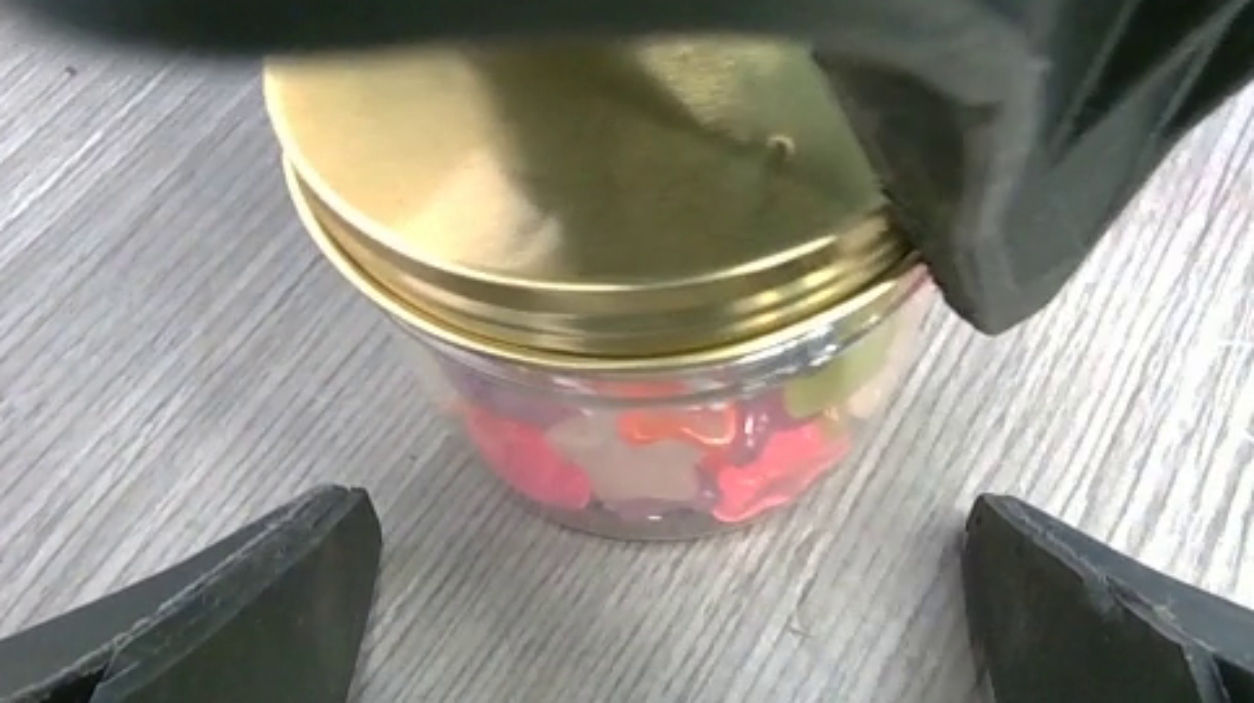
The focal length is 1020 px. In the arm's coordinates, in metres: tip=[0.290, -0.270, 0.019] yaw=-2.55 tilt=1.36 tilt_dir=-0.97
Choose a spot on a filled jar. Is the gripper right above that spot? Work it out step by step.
Filled jar: pixel (671, 439)
Spot straight below the gripper: (672, 506)
Gap right in the picture ≈ 0.002 m
Gap up in the picture ≈ -0.005 m, after correcting for the viewing angle (in raw pixels, the point is above the landing spot)
Picture right, in the arm's axes = (cos(yaw), sin(yaw)) = (cos(-2.55), sin(-2.55)) = (-0.830, -0.558)
Picture up, in the arm's axes = (-sin(yaw), cos(yaw)) = (0.558, -0.830)
Move = gap right · picture right + gap up · picture up = 0.002 · (-0.830, -0.558) + (-0.005) · (0.558, -0.830) = (-0.004, 0.003) m
Goal = tip + move = (0.290, -0.270) + (-0.004, 0.003) = (0.286, -0.267) m
Length of the move = √((-0.004)² + 0.003²) = 0.005 m
Lined up (within 0.02 m)? 0.005 < 0.02, so yes
